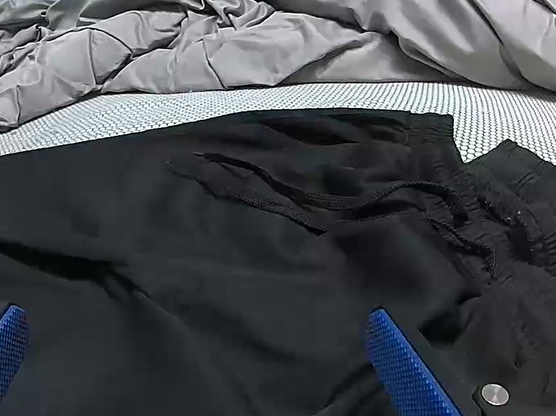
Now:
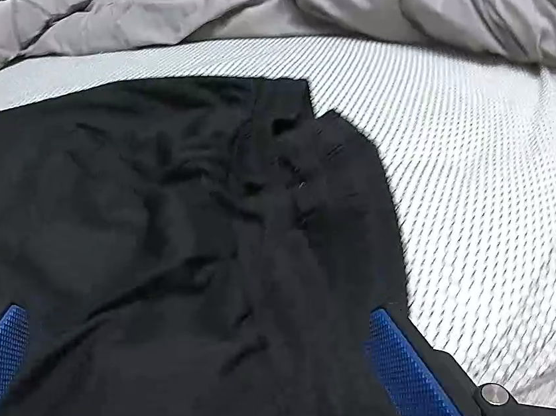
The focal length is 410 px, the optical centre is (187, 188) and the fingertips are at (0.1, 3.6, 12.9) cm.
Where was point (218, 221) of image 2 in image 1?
[441, 254]
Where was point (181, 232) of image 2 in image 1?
[403, 267]
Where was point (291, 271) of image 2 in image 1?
[534, 300]
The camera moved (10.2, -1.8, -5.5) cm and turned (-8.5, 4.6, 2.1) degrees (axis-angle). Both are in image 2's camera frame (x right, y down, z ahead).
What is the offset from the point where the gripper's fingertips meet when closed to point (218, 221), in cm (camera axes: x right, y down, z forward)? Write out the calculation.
Match in image 1: (441, 254)
Lens distortion: too large to triangulate
Depth ~ 24.7 cm
Right of the camera = (x - centre x) * depth / focal length = (218 - 187) * 24.7 / 410 = 1.9 cm
Down from the camera = (y - centre y) * depth / focal length = (221 - 188) * 24.7 / 410 = 2.0 cm
From the fingertips = (right, down, depth) - fingertips = (1.9, 2.0, 24.7) - (0.1, 3.6, 12.9) = (1.8, -1.6, 11.8) cm
If I closed now, would that point be between the fingertips? no
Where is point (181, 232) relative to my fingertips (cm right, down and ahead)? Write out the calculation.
Match in image 1: (403, 267)
Lens distortion: too large to triangulate
Depth ~ 23.1 cm
Right of the camera = (x - centre x) * depth / focal length = (181 - 187) * 23.1 / 410 = -0.3 cm
Down from the camera = (y - centre y) * depth / focal length = (232 - 188) * 23.1 / 410 = 2.5 cm
From the fingertips = (right, down, depth) - fingertips = (-0.3, 2.5, 23.1) - (0.1, 3.6, 12.9) = (-0.4, -1.1, 10.2) cm
If I closed now, would that point be between the fingertips? no
